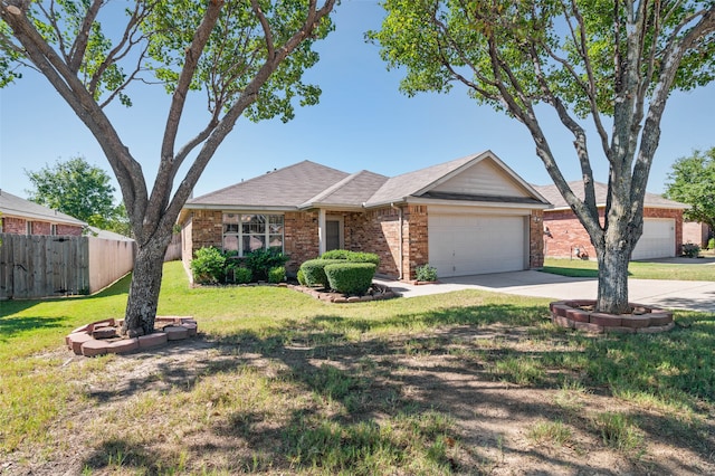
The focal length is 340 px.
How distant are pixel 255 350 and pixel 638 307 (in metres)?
6.57

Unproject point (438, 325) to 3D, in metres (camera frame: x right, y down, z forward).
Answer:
(1.44, 1.56, 6.09)

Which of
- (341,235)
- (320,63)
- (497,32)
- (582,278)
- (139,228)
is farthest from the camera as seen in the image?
(341,235)

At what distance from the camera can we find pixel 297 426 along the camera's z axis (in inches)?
107

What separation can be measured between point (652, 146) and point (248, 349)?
7153 millimetres

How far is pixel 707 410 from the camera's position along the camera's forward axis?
113 inches

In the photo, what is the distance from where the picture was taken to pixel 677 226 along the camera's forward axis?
21.7 meters

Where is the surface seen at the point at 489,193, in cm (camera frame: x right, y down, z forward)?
(549, -183, 1425)

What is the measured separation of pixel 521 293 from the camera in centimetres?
974

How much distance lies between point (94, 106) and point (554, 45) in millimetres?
9413

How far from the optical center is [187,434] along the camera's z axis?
8.68ft

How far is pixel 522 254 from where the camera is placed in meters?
15.1

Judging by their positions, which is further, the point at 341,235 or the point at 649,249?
the point at 649,249

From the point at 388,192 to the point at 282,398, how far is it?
38.4 ft

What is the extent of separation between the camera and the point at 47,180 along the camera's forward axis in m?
38.1

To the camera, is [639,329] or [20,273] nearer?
[639,329]

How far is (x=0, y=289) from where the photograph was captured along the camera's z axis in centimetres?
1007

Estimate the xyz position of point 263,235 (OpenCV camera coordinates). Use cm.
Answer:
(-381, -11, 1387)

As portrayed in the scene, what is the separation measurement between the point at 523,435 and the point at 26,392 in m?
4.61

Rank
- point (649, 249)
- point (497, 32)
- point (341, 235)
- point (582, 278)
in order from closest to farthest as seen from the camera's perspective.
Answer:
point (497, 32), point (582, 278), point (341, 235), point (649, 249)

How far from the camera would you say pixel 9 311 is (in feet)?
27.8

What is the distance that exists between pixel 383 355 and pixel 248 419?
2009 mm
